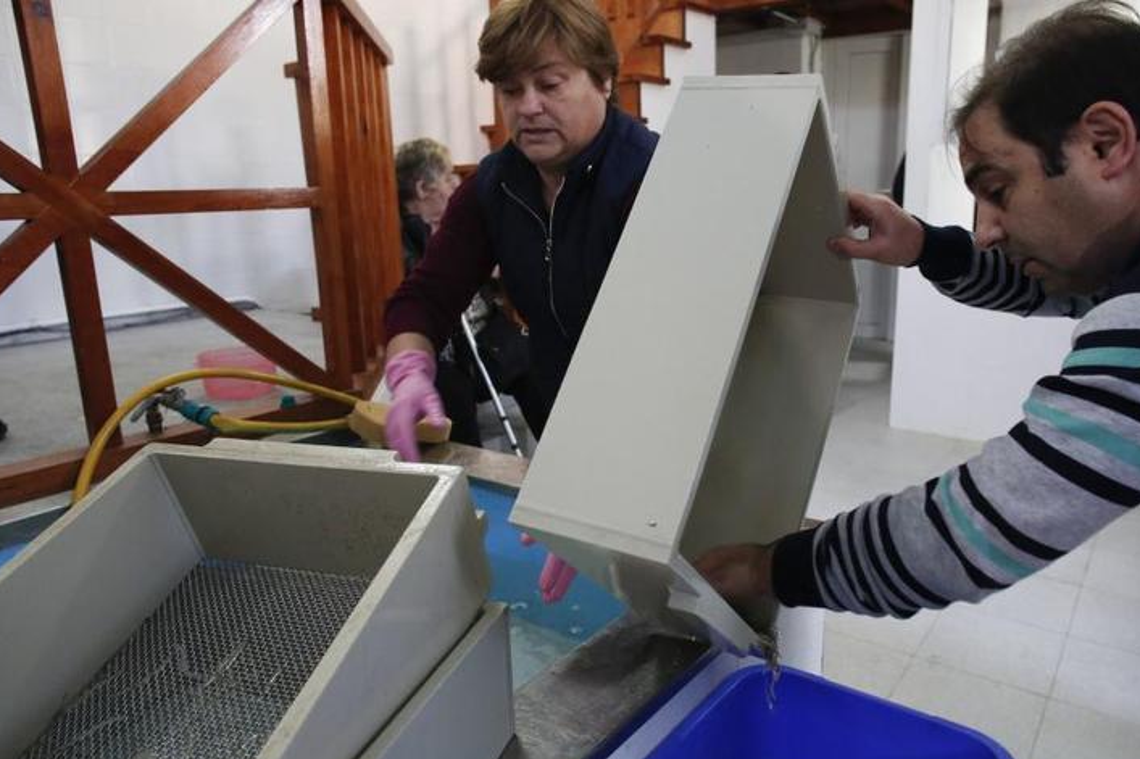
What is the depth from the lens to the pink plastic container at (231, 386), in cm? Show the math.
Edge pixels: (195, 366), (276, 367)
Real size across the view: about 27.3 cm
Size in the image = sqrt((276 - 195)^2 + (367 - 366)^2) = 81 px
Focal length: about 800 px
Depth = focal length * real size / size in the image = 800 * 27.3 / 81 = 269.6 cm
